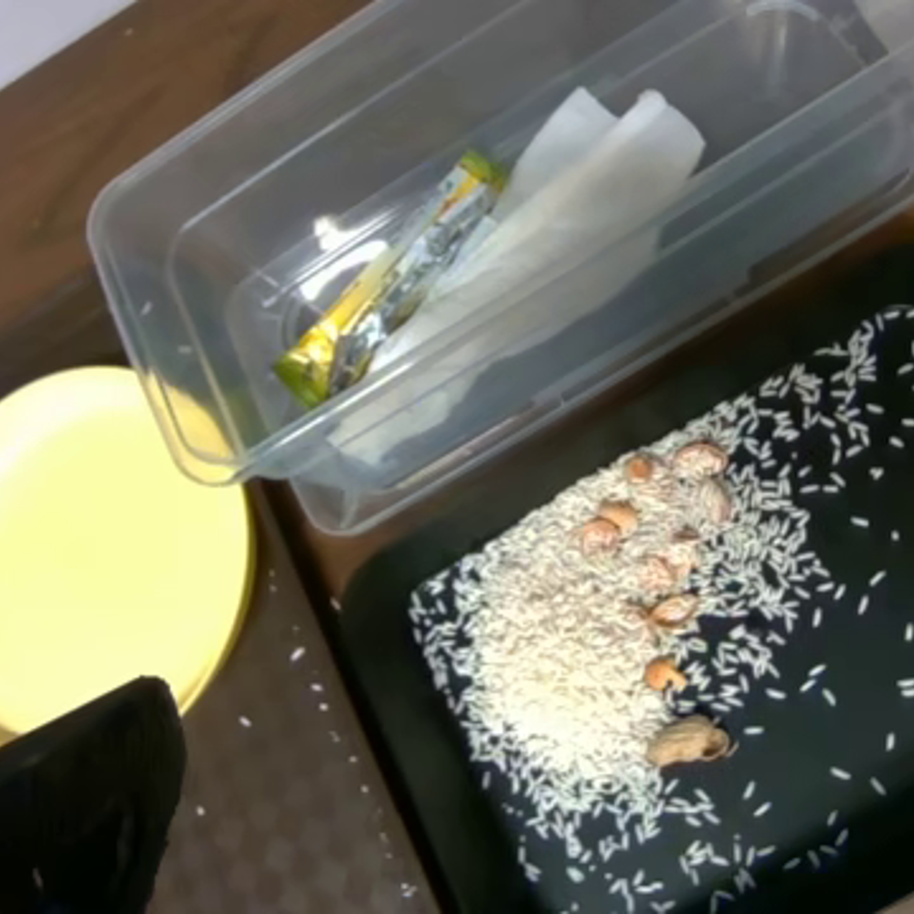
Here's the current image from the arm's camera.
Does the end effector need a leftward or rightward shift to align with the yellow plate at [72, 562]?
Left
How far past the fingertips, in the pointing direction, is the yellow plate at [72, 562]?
255 mm
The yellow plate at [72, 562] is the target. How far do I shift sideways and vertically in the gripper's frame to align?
238 mm to the left and 135 mm down
